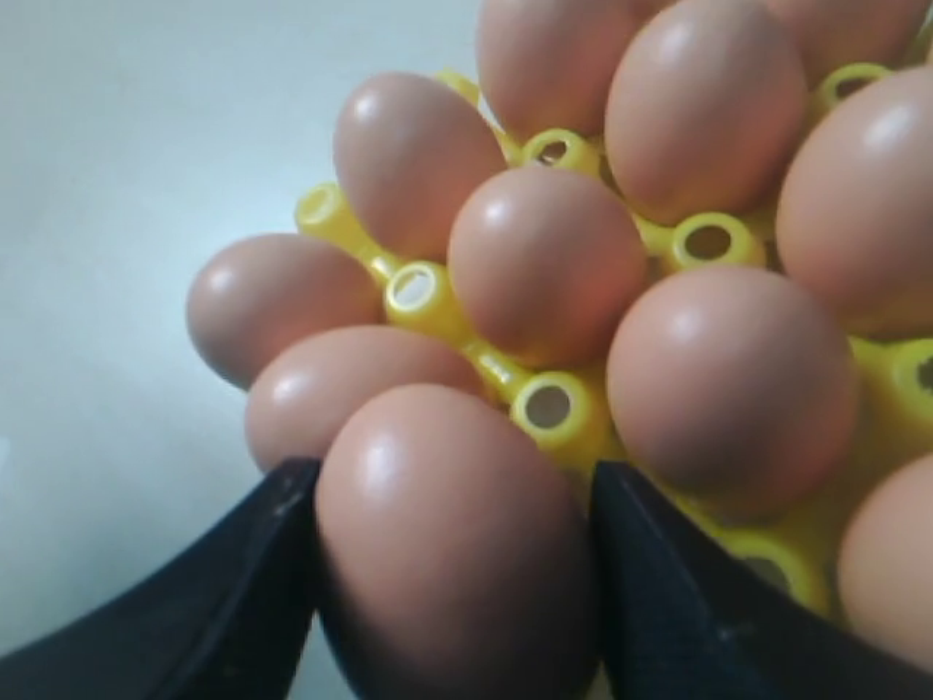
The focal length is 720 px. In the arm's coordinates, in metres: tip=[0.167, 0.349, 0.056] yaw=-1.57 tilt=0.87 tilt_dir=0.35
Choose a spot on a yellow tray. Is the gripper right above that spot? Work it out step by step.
Yellow tray: pixel (550, 407)
Spot straight below the gripper: (461, 511)
Error right in the picture ≈ 0.010 m
Error up in the picture ≈ 0.025 m
Picture right, in the arm's axes = (cos(yaw), sin(yaw)) = (cos(-1.57), sin(-1.57)) = (0.001, -1.000)
Picture up, in the arm's axes = (-sin(yaw), cos(yaw)) = (1.000, 0.001)
Move = error right × picture right + error up × picture up = 0.010 × (0.001, -1.000) + 0.025 × (1.000, 0.001) = (0.025, -0.010) m
Target = tip + move = (0.167, 0.349) + (0.025, -0.010) = (0.192, 0.339) m
Length of the move = √(0.025² + (-0.010)²) = 0.027 m
Lined up (within 0.02 m)? 0.027 ≥ 0.02, so no
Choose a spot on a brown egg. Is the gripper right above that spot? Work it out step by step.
Brown egg: pixel (454, 547)
Spot straight below the gripper: (461, 511)
Error right in the picture ≈ 0.010 m
Error up in the picture ≈ -0.010 m
Picture right, in the arm's axes = (cos(yaw), sin(yaw)) = (cos(-1.57), sin(-1.57)) = (0.001, -1.000)
Picture up, in the arm's axes = (-sin(yaw), cos(yaw)) = (1.000, 0.001)
Move = error right × picture right + error up × picture up = 0.010 × (0.001, -1.000) + (-0.010) × (1.000, 0.001) = (-0.010, -0.010) m
Target = tip + move = (0.167, 0.349) + (-0.010, -0.010) = (0.157, 0.339) m
Length of the move = √((-0.010)² + (-0.010)²) = 0.014 m
Lined up (within 0.02 m)? 0.014 < 0.02, so yes
